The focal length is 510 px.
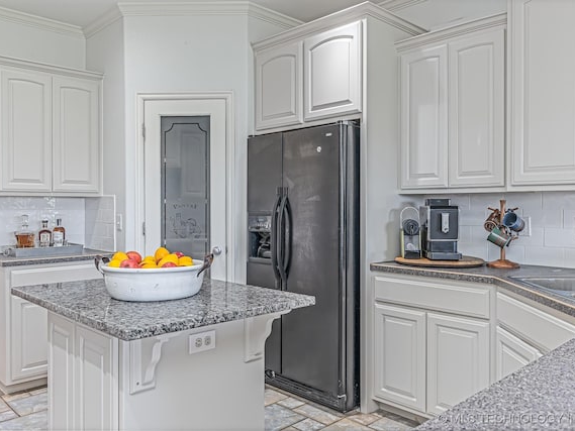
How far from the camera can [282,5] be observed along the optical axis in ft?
12.4

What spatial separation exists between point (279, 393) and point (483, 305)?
1535mm

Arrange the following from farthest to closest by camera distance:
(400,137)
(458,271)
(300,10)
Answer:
(300,10), (400,137), (458,271)

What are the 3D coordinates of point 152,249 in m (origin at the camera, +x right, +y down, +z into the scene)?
(-1.00, 0.25, 3.82)

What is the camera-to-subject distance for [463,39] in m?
2.98

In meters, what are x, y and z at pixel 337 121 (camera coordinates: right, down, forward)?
(0.31, -0.59, 3.21)

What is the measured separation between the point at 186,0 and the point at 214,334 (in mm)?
2634

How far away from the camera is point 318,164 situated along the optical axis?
3147mm

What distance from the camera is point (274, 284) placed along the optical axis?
135 inches

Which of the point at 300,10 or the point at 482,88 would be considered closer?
the point at 482,88

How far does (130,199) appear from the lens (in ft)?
12.5

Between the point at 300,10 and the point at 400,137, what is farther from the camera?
the point at 300,10

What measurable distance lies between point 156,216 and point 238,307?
2.18m

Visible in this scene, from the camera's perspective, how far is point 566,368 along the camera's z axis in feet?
3.23

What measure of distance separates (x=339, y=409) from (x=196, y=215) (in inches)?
66.4

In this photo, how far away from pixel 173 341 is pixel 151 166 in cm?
215

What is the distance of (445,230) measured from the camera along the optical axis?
302 cm

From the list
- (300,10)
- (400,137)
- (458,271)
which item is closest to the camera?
(458,271)

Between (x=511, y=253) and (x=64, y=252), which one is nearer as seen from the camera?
(x=511, y=253)

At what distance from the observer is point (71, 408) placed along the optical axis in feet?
6.89

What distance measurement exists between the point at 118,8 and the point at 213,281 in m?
2.42

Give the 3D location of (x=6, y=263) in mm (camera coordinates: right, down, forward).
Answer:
(-1834, 317, 3396)

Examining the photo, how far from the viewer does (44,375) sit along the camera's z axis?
11.8ft
